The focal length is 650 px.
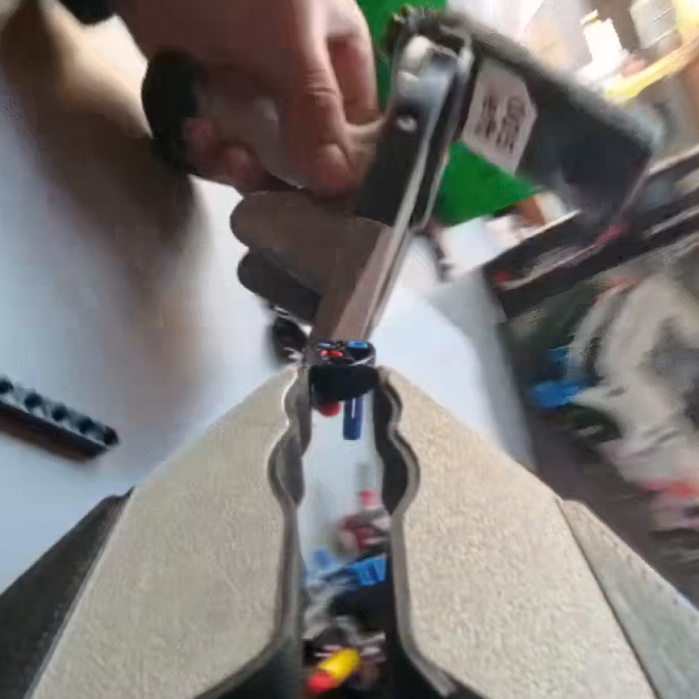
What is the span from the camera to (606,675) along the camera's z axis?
0.066m

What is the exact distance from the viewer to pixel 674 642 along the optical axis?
0.071 meters

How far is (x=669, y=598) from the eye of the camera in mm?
76

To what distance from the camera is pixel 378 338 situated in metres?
0.409

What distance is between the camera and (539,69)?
0.275 meters

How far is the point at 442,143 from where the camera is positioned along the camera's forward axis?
0.262m

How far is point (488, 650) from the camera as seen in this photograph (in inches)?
2.72

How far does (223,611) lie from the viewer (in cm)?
7.3

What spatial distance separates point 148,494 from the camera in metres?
0.093
